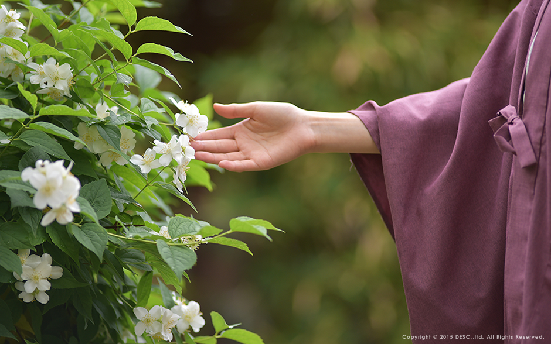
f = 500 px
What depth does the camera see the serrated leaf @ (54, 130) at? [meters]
Somewhere near 0.619 meters.
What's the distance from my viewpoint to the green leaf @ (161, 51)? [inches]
Depth: 28.5 inches.
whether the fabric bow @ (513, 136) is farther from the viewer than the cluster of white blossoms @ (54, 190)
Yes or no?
yes
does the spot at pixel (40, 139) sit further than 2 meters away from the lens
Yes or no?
no
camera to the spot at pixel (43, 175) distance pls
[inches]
21.6 inches or so.
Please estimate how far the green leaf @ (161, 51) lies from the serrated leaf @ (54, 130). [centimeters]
That's roughly 19.4 centimeters.
